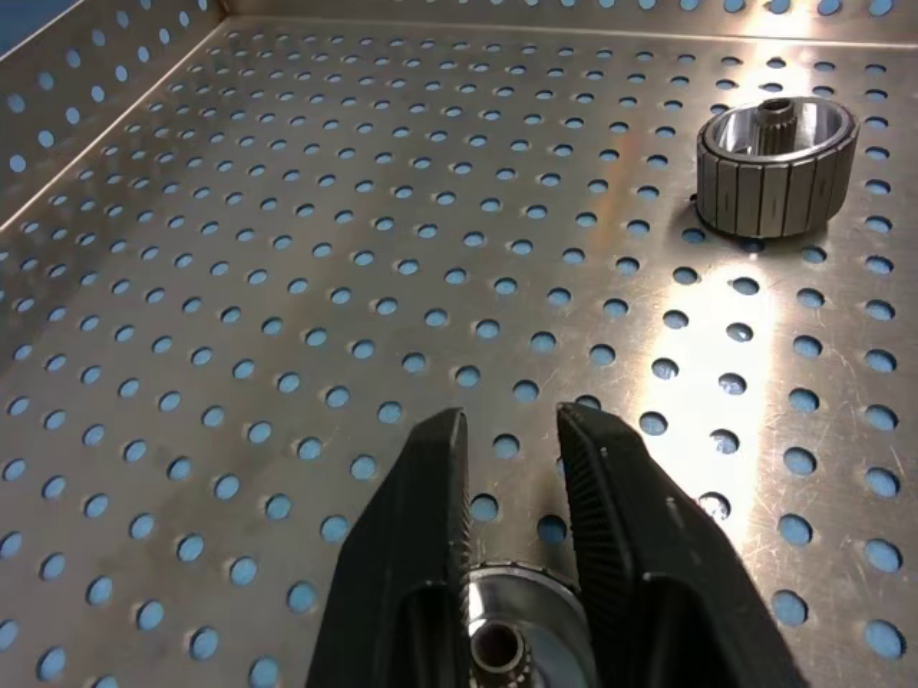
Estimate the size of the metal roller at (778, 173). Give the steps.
Real size: about 3.7 cm
Edges: (778, 99), (778, 235)
Size in the image = 235 - 99 = 136 px
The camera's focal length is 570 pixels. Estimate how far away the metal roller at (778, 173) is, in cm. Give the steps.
Depth = focal length * real size / size in the image = 570 * 3.7 / 136 = 15.5 cm
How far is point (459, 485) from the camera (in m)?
0.079
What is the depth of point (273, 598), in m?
0.130
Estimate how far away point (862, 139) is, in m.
0.179
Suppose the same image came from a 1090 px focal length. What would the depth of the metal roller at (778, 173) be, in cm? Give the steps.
Depth = focal length * real size / size in the image = 1090 * 3.7 / 136 = 29.7 cm
